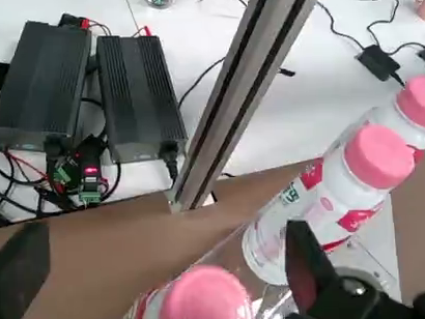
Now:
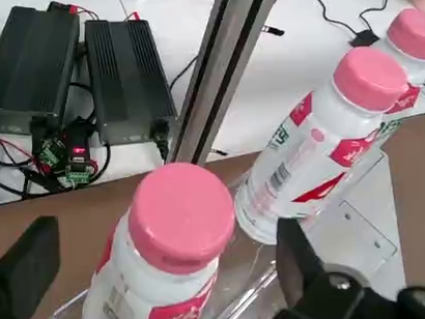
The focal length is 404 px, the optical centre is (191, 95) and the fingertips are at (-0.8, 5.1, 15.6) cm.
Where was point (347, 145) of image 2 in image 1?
[354, 215]
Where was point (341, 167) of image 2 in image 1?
[348, 232]
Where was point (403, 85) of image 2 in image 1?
[410, 166]
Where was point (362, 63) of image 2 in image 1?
[371, 143]
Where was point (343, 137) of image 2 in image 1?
[351, 208]
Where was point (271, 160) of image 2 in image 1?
[281, 213]
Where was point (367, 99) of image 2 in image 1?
[375, 179]
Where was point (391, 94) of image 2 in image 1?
[397, 176]
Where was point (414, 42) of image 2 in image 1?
[421, 113]
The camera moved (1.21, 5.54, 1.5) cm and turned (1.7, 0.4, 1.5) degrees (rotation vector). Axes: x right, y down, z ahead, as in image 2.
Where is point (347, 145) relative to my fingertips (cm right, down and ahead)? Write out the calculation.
Match in image 1: (354, 215)
Lens distortion: small
Without the rotation = (354, 215) rotated by (-1.7, -0.4, -1.5) degrees = (355, 223)
Disparity in y = 223 − 145 = 78 px
Pixels from centre = 223 − 95 = 128 px
Depth = (focal length × move down − pixels from centre × move ahead) / disparity = (404 × 5.54 − 128 × 1.5) / 78 = (2238.16 − 192) / 78 = 2046.16 / 78 = 26.2 cm
Right of the camera = (x − centre x) × depth / focal length = (347 − 191) × 26.2 / 404 = 10.1 cm
Down from the camera = (y − centre y) × depth / focal length = (145 − 95) × 26.2 / 404 = 3.2 cm
From the fingertips = (right, down, depth) − fingertips = (10.1, 3.2, 26.2) − (-0.8, 5.1, 15.6) = (10.9, -1.9, 10.6) cm
Is that point where the fingertips would close? no
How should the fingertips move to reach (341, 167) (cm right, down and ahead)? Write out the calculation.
Match in image 1: (348, 232)
Lens distortion: small
Without the rotation = (348, 232) rotated by (-1.7, -0.4, -1.5) degrees = (350, 241)
Disparity in y = 241 − 167 = 74 px
Pixels from centre = 241 − 95 = 146 px
Depth = (focal length × move down − pixels from centre × move ahead) / disparity = (404 × 5.54 − 146 × 1.5) / 74 = (2238.16 − 219) / 74 = 2019.16 / 74 = 27.3 cm
Right of the camera = (x − centre x) × depth / focal length = (341 − 191) × 27.3 / 404 = 10.1 cm
Down from the camera = (y − centre y) × depth / focal length = (167 − 95) × 27.3 / 404 = 4.9 cm
From the fingertips = (right, down, depth) − fingertips = (10.1, 4.9, 27.3) − (-0.8, 5.1, 15.6) = (10.9, -0.2, 11.7) cm
Is that point where the fingertips would close? no
